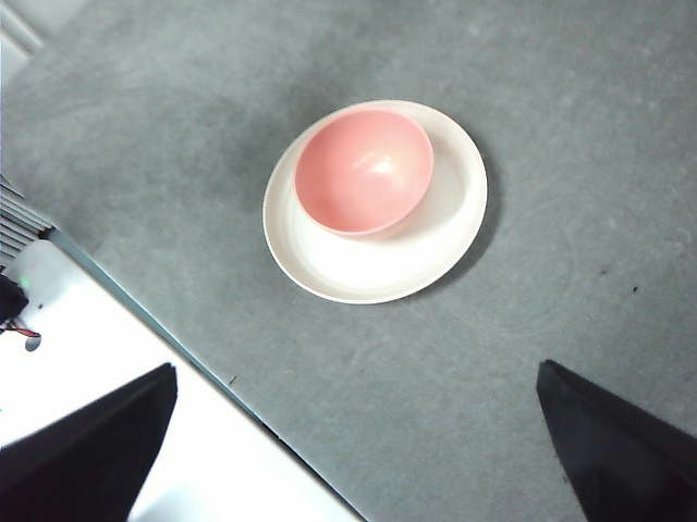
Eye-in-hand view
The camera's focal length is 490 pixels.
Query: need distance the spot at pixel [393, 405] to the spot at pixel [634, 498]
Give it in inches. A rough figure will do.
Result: Straight line: 12 inches.
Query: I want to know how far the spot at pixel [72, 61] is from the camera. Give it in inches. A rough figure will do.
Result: That's 26 inches.
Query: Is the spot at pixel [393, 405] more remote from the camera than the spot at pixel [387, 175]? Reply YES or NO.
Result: NO.
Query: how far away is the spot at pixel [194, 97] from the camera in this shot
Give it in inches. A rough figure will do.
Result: About 23 inches.
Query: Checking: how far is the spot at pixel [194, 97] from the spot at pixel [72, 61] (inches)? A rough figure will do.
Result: Somewhere around 9 inches.
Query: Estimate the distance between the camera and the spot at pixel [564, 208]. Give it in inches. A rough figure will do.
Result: Looks like 16 inches.
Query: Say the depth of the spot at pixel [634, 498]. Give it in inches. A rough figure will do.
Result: Roughly 3 inches.
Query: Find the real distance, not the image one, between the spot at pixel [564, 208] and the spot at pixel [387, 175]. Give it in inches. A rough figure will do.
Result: They're about 6 inches apart.
